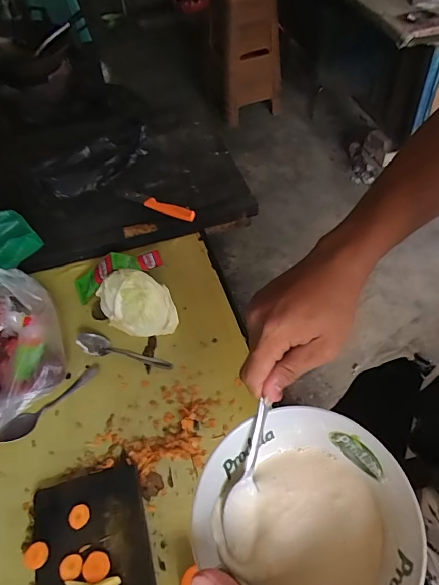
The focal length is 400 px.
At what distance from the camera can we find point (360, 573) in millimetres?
291

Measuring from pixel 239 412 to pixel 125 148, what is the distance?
813 mm

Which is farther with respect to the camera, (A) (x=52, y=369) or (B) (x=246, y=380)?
(A) (x=52, y=369)

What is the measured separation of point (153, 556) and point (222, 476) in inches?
11.13

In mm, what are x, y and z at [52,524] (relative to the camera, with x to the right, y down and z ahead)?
(-221, 308, 544)

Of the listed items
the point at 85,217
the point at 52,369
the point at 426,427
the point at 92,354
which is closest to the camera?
the point at 426,427

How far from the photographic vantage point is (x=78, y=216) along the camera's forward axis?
93.1 centimetres

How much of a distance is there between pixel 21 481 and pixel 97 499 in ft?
0.430

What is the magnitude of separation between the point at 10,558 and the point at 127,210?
0.671 meters

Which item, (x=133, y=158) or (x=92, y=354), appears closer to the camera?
(x=92, y=354)

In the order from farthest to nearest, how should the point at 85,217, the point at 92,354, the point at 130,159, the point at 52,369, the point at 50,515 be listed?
1. the point at 130,159
2. the point at 85,217
3. the point at 92,354
4. the point at 52,369
5. the point at 50,515

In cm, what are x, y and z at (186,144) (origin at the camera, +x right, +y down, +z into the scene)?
(-9.4, -42.5, 113.4)

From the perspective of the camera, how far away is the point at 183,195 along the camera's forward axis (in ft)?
3.206

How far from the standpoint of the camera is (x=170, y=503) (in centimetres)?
56.2

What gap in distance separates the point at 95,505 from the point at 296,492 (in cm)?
34.4

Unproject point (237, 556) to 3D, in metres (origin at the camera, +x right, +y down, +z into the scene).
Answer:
(0.013, 0.199, 0.309)

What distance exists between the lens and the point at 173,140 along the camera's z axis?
115.7 centimetres

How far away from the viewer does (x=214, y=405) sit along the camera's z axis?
2.112 ft

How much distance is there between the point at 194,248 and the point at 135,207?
0.185 metres

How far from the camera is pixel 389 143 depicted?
229.3cm

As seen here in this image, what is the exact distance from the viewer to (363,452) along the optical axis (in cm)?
32.0

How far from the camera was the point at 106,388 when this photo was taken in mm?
681

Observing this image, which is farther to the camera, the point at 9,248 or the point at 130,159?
the point at 130,159
